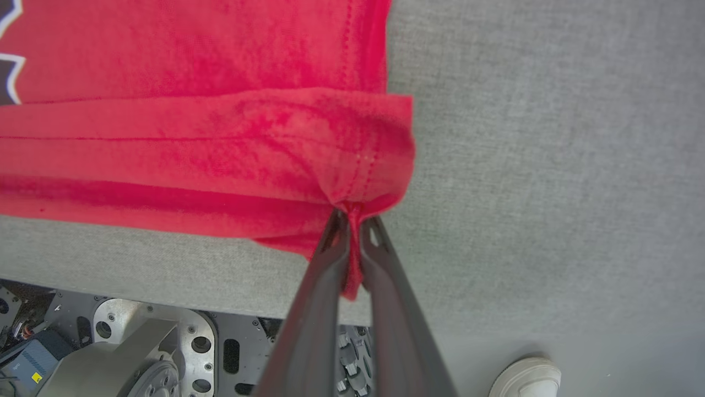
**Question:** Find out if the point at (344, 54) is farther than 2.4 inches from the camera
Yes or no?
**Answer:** yes

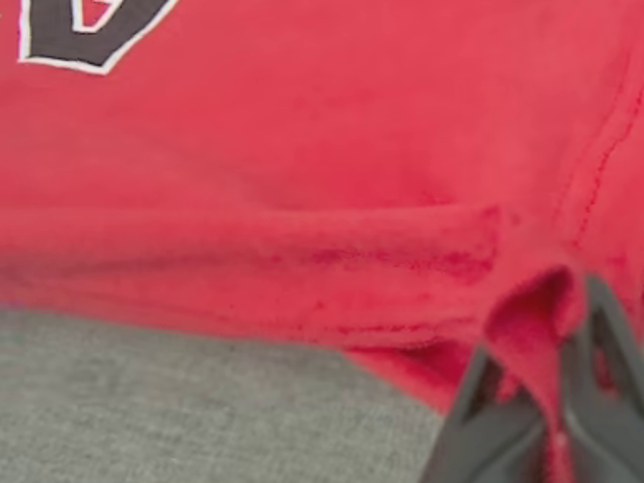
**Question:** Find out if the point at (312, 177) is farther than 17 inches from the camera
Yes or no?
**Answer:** no

